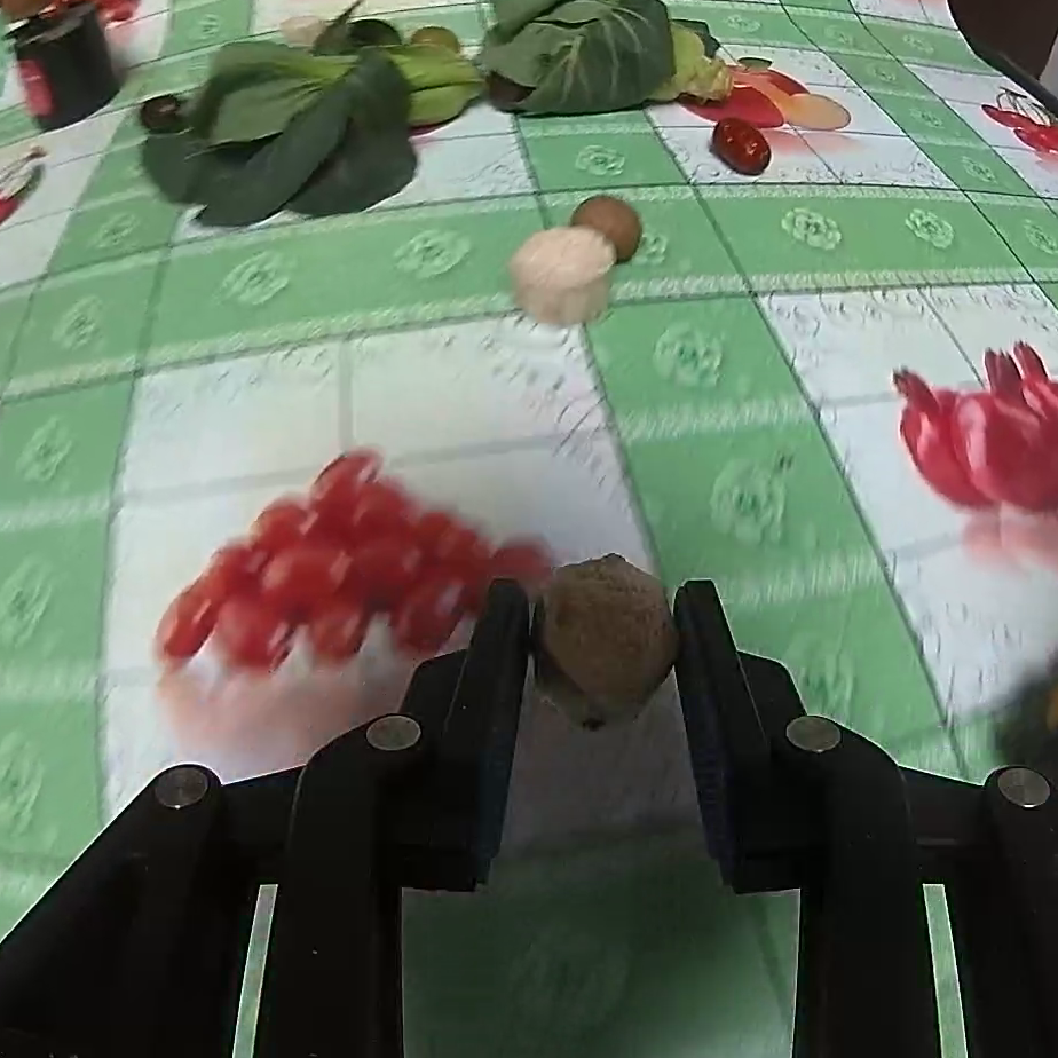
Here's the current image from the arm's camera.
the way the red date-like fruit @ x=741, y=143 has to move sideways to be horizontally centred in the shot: left.
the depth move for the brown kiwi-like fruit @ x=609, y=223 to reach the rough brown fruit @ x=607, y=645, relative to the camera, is closer
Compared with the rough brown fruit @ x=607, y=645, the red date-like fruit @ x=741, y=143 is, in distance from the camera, farther.
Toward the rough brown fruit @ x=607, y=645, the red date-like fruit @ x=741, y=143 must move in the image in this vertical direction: down.
